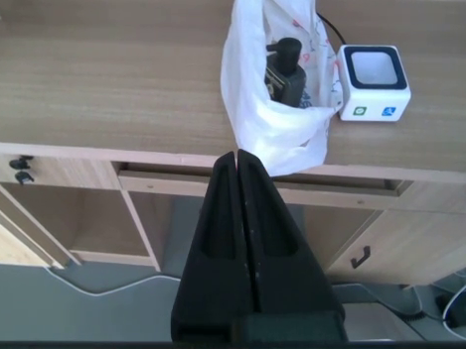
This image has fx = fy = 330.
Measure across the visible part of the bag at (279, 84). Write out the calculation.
Actual span ≈ 18.2 cm
Endpoints: (221, 84), (340, 84)
Span in the image = 340 - 221 = 119 px
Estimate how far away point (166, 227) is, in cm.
110.7
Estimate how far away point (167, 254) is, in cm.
113.0
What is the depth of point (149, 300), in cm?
105.2
